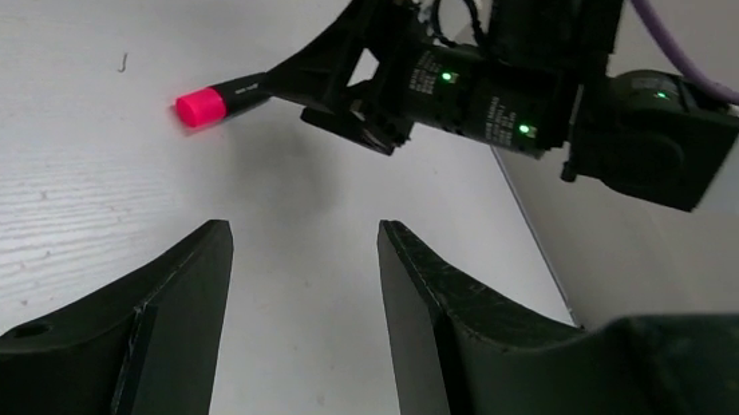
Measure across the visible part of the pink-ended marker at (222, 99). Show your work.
Actual size ≈ 2.7 cm
Edges: (217, 84), (228, 117)
Size in the image = sqrt((228 - 217)^2 + (117 - 84)^2) = 35 px
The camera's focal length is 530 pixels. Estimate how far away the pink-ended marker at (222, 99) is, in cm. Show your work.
Depth = focal length * actual size / size in the image = 530 * 2.7 / 35 = 40.9 cm
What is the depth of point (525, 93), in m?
0.29
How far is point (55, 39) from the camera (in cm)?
34.4
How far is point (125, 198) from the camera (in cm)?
33.0
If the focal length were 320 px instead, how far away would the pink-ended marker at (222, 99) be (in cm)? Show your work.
Depth = focal length * actual size / size in the image = 320 * 2.7 / 35 = 24.7 cm
